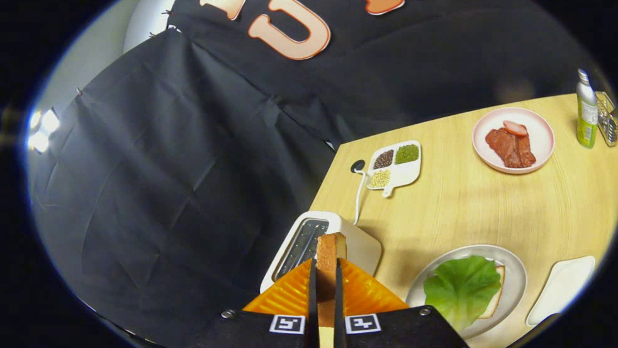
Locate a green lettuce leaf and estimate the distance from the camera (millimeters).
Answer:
[462,288], 190 millimeters

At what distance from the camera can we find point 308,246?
32.5 centimetres

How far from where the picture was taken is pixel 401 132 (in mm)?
614

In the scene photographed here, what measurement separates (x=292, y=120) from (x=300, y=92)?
193 mm

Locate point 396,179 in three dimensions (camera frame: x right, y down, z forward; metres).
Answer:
(0.217, 0.015, 0.480)

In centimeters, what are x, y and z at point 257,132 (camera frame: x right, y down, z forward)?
(-27.8, -25.3, 105.5)

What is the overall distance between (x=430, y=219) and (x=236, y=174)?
2.827 feet

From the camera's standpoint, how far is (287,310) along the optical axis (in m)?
0.08

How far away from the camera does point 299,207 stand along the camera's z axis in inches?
45.18

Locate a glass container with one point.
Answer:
(607,118)

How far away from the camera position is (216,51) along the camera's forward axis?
85.6 centimetres

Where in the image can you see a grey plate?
(513, 275)

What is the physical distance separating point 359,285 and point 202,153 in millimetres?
965

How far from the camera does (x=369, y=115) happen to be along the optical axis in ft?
2.79

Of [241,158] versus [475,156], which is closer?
[475,156]

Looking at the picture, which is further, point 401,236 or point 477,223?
point 401,236

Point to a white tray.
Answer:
[562, 288]

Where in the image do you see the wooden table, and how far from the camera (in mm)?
[484,205], 275 mm

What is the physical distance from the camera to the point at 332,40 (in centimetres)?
56.5

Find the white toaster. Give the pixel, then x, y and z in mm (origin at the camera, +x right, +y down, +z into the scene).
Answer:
[359,243], at (83, 134, 324)

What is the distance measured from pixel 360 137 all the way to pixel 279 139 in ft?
1.40

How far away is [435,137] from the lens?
19.24 inches

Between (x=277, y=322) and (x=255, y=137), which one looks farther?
(x=255, y=137)
